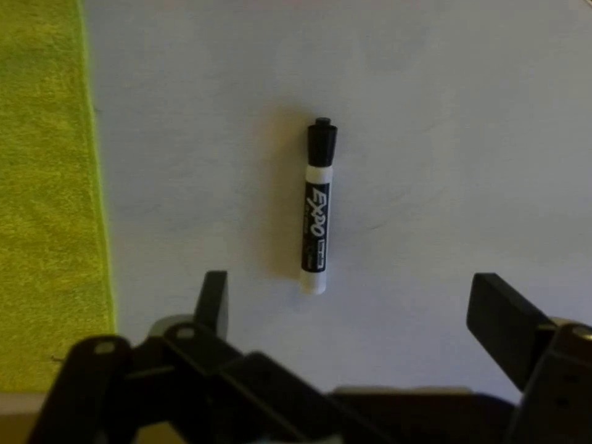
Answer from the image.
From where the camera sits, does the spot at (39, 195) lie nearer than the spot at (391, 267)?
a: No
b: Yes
b
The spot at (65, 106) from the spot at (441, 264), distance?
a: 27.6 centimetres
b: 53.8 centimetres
a
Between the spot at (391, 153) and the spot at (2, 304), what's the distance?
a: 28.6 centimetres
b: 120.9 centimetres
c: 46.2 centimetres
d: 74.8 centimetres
a
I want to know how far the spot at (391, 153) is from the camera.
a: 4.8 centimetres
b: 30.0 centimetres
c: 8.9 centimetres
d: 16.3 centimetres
b
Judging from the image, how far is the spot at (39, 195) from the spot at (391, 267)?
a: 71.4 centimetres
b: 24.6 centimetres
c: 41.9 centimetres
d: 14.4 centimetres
b
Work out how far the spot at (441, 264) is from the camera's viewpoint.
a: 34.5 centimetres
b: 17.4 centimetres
a
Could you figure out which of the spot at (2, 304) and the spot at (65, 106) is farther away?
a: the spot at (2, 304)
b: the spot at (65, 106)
a
